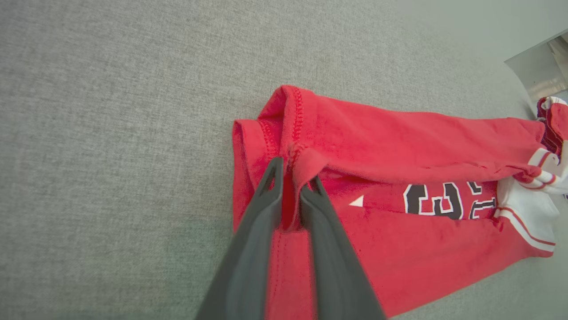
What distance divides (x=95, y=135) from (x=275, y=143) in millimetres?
97

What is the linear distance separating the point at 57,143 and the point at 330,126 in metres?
0.16

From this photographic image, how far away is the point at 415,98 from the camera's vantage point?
0.739ft

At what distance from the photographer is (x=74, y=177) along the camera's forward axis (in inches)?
4.05

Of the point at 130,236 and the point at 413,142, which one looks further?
the point at 413,142

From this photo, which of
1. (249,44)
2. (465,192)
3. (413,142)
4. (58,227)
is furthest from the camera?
(465,192)

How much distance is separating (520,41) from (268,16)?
38.76 inches

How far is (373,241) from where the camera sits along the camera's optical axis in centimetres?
16.0

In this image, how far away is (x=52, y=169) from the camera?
100 mm

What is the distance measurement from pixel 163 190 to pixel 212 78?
0.250 feet

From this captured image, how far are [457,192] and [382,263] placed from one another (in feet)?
0.41

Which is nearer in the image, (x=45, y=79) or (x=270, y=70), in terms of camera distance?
(x=45, y=79)

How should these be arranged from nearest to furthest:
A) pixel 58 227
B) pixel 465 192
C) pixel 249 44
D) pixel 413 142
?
pixel 58 227 → pixel 249 44 → pixel 413 142 → pixel 465 192

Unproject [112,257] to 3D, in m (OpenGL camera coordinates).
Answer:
(-0.084, -0.052, -0.102)

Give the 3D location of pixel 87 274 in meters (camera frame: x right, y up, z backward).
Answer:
(-0.094, -0.058, -0.097)

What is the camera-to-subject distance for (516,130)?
0.934ft

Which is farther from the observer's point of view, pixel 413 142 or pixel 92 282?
pixel 413 142

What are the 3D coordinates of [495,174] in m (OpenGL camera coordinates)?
(0.222, -0.023, -0.217)

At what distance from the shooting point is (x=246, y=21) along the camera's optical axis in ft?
0.55

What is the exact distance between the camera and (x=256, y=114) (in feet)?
0.49

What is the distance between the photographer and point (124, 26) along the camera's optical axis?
12.9cm

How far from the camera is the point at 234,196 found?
128 mm

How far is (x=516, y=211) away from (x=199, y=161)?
342 millimetres
